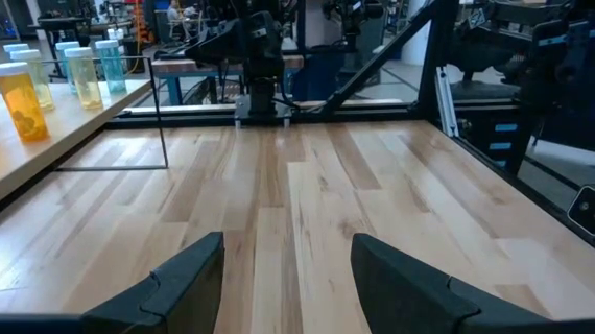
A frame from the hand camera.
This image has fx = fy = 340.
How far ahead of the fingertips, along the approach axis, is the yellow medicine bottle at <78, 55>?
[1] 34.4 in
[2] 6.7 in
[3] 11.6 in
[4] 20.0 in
3
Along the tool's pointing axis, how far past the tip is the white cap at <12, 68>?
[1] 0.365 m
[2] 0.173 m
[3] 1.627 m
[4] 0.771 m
2
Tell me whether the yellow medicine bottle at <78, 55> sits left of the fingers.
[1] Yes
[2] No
1
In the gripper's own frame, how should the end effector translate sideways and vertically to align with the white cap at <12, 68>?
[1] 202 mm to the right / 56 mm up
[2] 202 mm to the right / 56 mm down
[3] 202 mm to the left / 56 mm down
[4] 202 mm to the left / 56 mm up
4
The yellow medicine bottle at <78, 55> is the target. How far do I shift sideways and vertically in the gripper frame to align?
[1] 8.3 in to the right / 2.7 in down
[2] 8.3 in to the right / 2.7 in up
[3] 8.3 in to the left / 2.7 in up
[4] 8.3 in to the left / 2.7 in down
3
